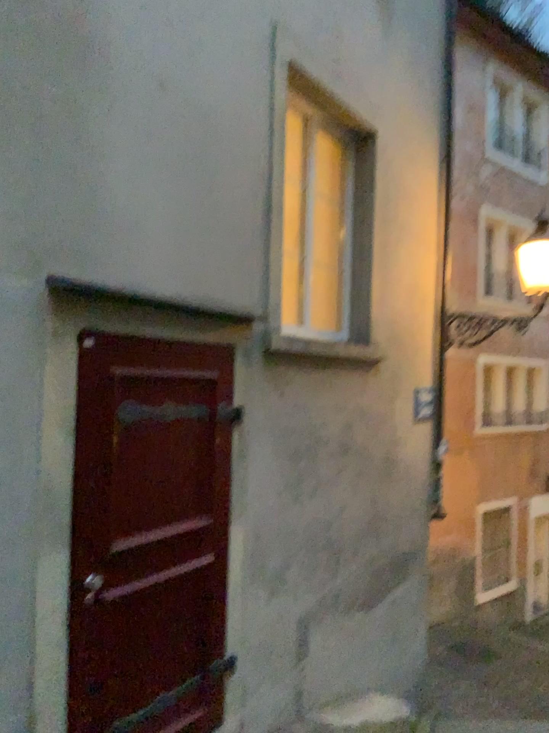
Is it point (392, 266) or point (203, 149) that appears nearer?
point (203, 149)

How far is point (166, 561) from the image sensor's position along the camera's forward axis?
2.71 m

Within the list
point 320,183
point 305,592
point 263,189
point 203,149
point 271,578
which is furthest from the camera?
point 320,183

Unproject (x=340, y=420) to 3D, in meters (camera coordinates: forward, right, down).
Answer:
(4.18, 0.46, 0.43)

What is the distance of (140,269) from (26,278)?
0.55 meters

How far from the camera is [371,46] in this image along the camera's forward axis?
4.14 metres

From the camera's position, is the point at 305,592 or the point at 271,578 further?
the point at 305,592

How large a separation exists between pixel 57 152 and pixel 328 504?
277 centimetres

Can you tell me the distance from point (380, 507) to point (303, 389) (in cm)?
130

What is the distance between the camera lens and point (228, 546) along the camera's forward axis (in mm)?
3275

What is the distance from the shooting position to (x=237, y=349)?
132 inches

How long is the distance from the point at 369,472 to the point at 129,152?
282cm

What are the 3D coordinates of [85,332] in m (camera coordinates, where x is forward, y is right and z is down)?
(2.42, -0.75, -0.10)

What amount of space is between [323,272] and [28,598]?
122 inches

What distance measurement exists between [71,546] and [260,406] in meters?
1.45

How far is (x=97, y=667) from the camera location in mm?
2494

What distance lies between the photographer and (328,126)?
14.9ft

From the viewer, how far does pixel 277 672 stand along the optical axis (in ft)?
11.5

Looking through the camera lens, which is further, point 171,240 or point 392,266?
point 392,266

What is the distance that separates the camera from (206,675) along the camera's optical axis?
9.70 feet

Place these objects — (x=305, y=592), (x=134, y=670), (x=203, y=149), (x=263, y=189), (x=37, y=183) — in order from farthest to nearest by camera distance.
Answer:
(x=305, y=592)
(x=263, y=189)
(x=203, y=149)
(x=134, y=670)
(x=37, y=183)

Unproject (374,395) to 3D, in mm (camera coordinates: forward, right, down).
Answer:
(4520, 752, 272)

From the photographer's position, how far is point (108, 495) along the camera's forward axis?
254 cm
